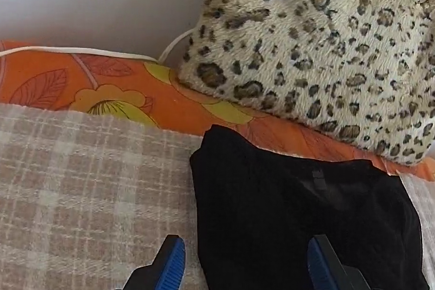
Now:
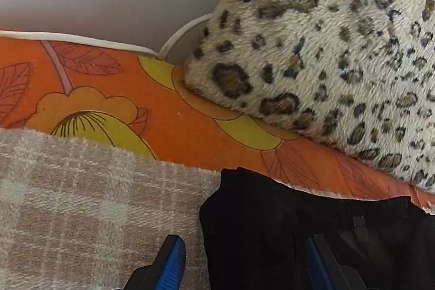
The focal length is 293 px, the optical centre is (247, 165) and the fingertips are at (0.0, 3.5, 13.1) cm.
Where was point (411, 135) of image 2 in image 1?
[365, 109]
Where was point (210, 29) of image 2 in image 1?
[193, 39]
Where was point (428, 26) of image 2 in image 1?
[365, 18]
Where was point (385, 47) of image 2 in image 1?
[328, 39]
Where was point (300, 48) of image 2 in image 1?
[259, 47]
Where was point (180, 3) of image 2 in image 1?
[172, 20]
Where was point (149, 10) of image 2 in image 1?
[149, 27]
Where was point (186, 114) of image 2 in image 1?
[180, 100]
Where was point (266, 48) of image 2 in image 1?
[233, 49]
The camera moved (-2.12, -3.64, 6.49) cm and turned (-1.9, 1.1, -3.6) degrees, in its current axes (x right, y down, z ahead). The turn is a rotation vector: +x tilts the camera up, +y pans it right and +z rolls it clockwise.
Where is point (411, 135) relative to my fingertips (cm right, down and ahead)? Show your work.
Same point in image 1: (365, 109)
Lens distortion: too large to triangulate
Depth by eye ≈ 23.9 cm
Right of the camera ≈ 15.1 cm
Down from the camera ≈ -2.8 cm
Offset = (right, down, depth) − fingertips = (15.1, -2.8, 23.9) − (0.0, 3.5, 13.1) = (15.1, -6.3, 10.8) cm
If I closed now, would that point be between the fingertips? no
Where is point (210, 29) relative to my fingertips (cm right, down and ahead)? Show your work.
Same point in image 1: (193, 39)
Lens distortion: too large to triangulate
Depth by eye ≈ 16.6 cm
Right of the camera ≈ -2.3 cm
Down from the camera ≈ -8.4 cm
Offset = (right, down, depth) − fingertips = (-2.3, -8.4, 16.6) − (0.0, 3.5, 13.1) = (-2.3, -11.9, 3.5) cm
If I closed now, would that point be between the fingertips? no
